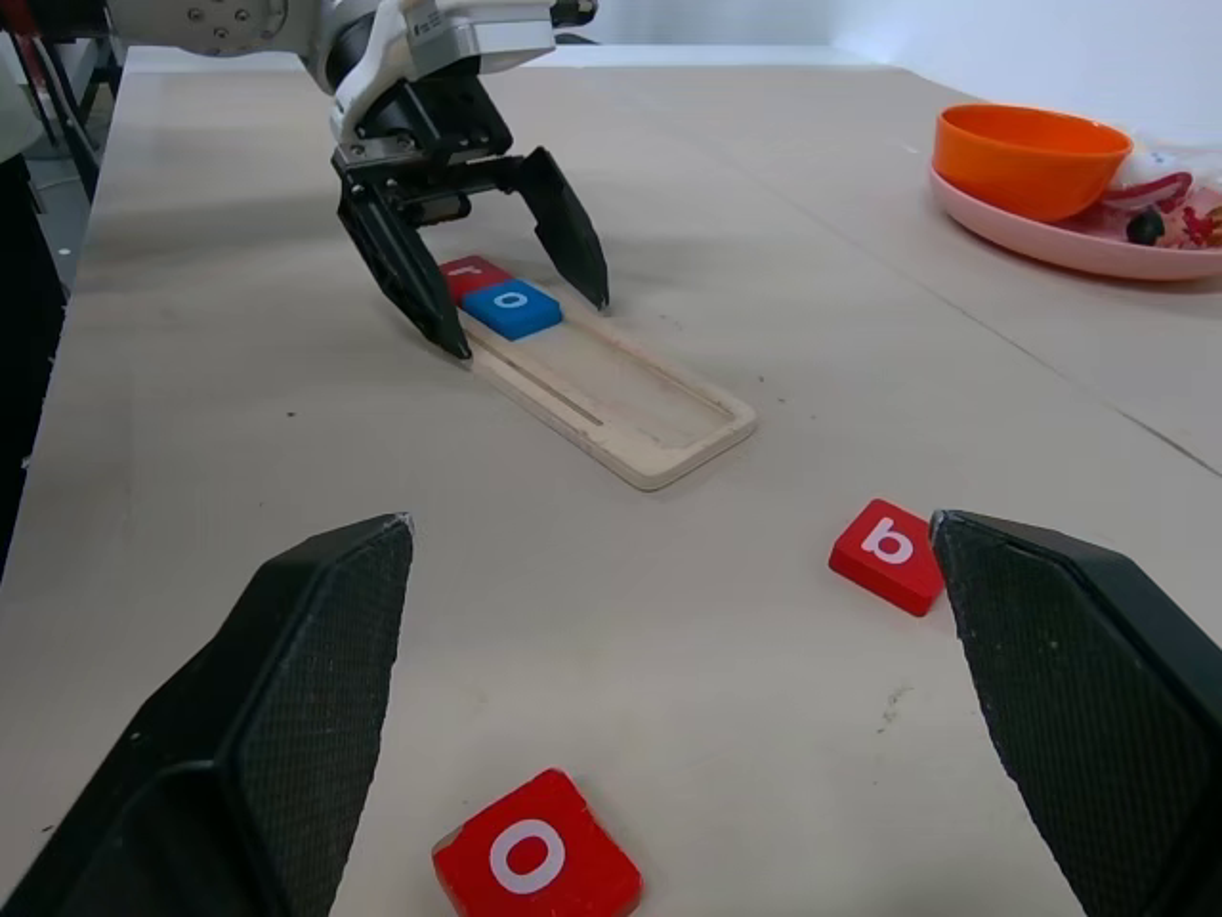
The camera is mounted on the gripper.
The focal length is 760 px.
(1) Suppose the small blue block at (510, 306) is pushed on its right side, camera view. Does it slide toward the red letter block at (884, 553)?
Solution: no
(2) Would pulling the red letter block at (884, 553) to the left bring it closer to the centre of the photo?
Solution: yes
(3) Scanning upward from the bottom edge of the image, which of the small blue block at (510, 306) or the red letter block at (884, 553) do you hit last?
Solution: the small blue block
